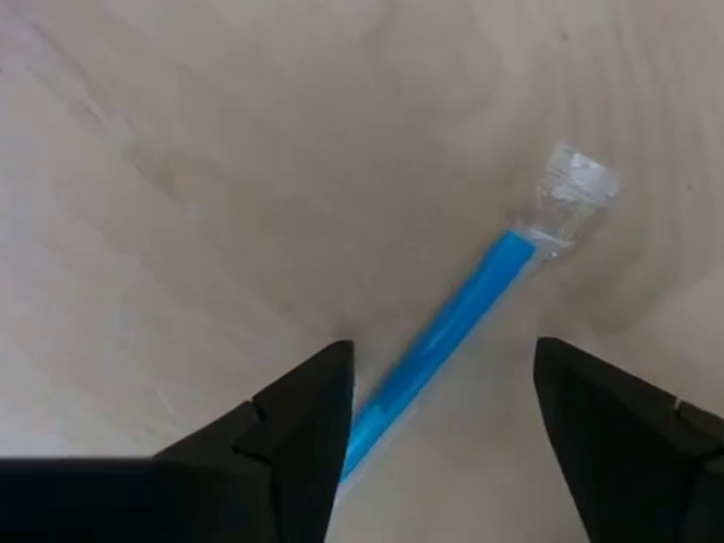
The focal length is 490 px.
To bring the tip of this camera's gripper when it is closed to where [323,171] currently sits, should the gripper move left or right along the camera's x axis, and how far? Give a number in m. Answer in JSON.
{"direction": "left", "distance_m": 0.026}

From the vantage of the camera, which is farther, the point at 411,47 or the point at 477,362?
the point at 477,362

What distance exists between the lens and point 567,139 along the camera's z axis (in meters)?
0.10

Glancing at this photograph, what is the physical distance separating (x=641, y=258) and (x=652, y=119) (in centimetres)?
3.0

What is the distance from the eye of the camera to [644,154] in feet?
0.32

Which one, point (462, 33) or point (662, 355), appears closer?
point (462, 33)

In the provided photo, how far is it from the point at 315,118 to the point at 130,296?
0.06 meters

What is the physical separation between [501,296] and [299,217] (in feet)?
0.16

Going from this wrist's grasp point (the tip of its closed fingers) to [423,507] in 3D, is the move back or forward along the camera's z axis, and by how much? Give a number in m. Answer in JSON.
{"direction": "forward", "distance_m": 0.022}

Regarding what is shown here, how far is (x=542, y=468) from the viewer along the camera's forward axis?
0.412ft

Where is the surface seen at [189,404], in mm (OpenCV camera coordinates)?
(-41, 32, 118)

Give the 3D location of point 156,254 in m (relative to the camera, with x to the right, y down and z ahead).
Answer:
(-0.043, -0.004, 0.105)

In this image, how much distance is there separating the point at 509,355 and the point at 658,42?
0.07 meters

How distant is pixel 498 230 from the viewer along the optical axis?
10.3 centimetres

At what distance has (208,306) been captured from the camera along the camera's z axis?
10.9 centimetres

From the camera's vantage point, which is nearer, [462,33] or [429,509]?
[462,33]

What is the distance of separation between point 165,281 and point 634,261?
0.10 metres

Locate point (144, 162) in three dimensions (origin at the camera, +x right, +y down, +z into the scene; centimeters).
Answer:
(-4.3, -2.1, 9.8)

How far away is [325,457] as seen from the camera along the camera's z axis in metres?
0.08

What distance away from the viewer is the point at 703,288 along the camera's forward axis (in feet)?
0.35

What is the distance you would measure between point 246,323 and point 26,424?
0.197 ft

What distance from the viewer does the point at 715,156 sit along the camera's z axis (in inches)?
3.80

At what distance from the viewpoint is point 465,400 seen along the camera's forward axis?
118 mm

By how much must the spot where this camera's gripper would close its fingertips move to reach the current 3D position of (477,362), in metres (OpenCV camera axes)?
(0.009, 0.003, 0.006)

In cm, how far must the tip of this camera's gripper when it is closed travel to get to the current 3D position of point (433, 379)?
1.0
